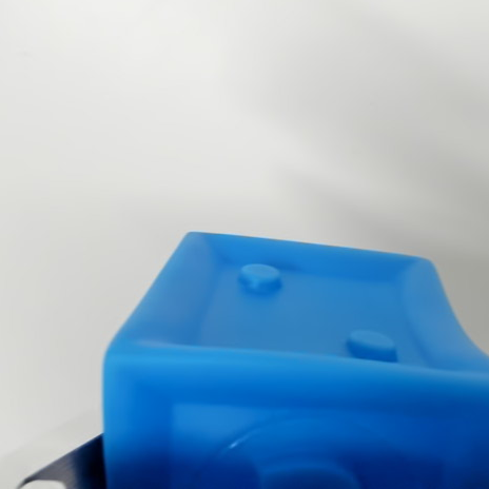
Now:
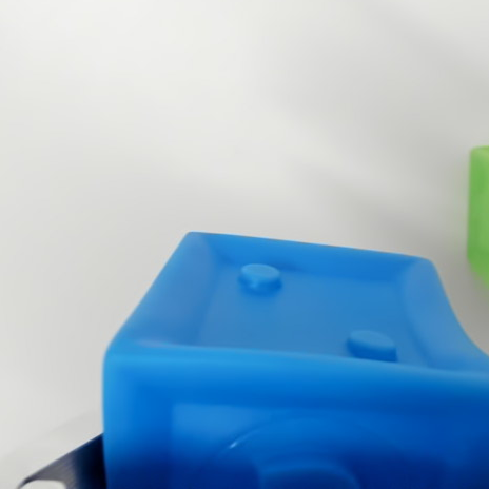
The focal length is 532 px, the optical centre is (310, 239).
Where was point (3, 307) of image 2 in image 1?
[94, 325]
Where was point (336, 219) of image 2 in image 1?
[458, 225]
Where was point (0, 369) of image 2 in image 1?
[88, 392]
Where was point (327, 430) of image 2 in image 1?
moved
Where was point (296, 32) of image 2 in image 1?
[424, 20]
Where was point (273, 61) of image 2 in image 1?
[397, 53]
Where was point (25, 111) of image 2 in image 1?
[125, 112]
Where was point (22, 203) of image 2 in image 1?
[118, 213]
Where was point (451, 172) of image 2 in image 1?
out of view
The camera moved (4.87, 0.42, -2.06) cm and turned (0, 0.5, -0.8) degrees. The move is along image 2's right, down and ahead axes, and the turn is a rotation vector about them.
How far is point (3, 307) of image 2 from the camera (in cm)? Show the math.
In image 1: (94, 325)
Lens distortion: small
Without the rotation = (94, 325) rotated by (0, -0.5, 0.8) degrees = (87, 322)
Parallax in x = 87 - 3 = 84 px
Pixels from centre = 87 - 310 = -223 px
Depth = (focal length * move right - pixels from centre * move ahead) / parallax = (532 * 4.87 - (-223) * (-2.06)) / 84 = (2590.84 - 459.38) / 84 = 2131.46 / 84 = 25.4 cm
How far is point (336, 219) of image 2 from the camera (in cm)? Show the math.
In image 1: (458, 225)
Lens distortion: small
Without the rotation = (458, 225) rotated by (0, -0.5, 0.8) degrees = (453, 227)
Parallax in x = 453 - 336 = 117 px
Pixels from centre = 453 - 310 = 143 px
Depth = (focal length * move right - pixels from centre * move ahead) / parallax = (532 * 4.87 - 143 * (-2.06)) / 117 = (2590.84 - (-294.58)) / 117 = 2885.42 / 117 = 24.7 cm
